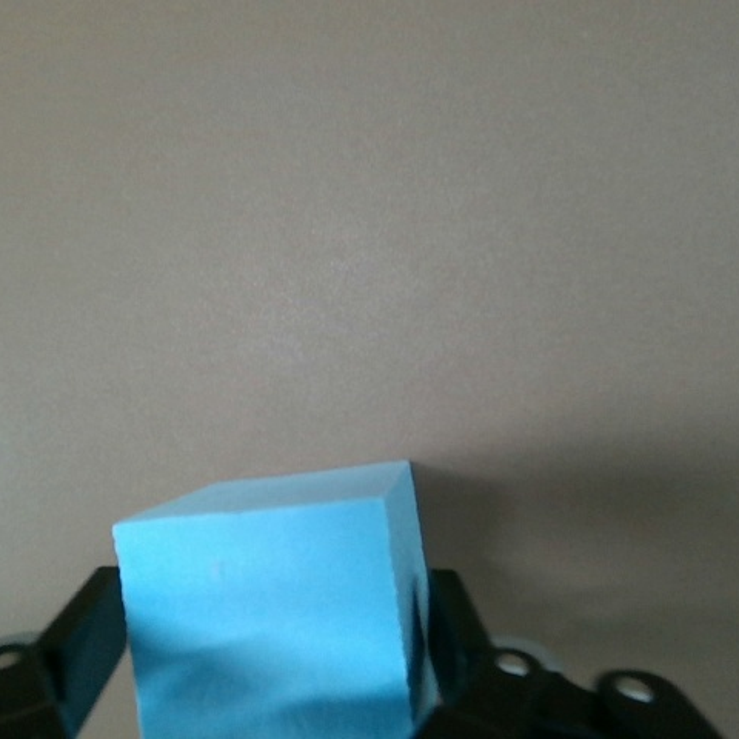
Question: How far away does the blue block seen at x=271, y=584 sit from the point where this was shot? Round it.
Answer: 12 cm

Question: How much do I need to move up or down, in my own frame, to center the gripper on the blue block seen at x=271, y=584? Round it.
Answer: up: 2 cm

